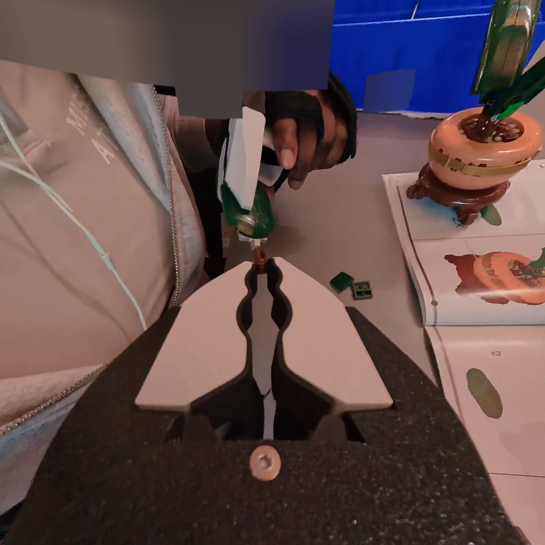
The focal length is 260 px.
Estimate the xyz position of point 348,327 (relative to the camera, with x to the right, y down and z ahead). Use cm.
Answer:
(2.5, 1.8, 8.6)

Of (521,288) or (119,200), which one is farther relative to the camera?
(521,288)

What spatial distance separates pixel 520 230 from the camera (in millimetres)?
256

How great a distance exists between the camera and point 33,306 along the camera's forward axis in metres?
0.134

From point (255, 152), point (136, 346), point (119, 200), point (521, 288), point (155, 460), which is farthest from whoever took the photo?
point (521, 288)

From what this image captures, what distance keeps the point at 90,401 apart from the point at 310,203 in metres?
0.296

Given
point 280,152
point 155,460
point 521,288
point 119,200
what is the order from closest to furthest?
point 155,460 < point 280,152 < point 119,200 < point 521,288

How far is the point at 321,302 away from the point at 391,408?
4.2 cm

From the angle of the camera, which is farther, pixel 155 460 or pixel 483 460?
pixel 483 460

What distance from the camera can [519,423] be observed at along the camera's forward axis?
0.172 m

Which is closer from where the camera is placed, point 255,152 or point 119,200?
point 255,152

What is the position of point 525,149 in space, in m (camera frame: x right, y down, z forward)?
(0.202, -0.098, 0.216)

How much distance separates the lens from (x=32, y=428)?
127 millimetres

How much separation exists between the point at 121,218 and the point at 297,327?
167 mm

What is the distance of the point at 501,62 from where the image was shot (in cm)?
21.8

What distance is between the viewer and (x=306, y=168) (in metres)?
0.190

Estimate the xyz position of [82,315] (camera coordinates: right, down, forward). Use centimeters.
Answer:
(-11.6, 2.7, 15.6)

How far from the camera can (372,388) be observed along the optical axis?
0.218 feet

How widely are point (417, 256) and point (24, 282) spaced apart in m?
0.295

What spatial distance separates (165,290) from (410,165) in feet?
1.056

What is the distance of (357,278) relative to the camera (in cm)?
25.2

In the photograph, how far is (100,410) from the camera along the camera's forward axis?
59mm

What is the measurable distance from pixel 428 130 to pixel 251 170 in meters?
0.342
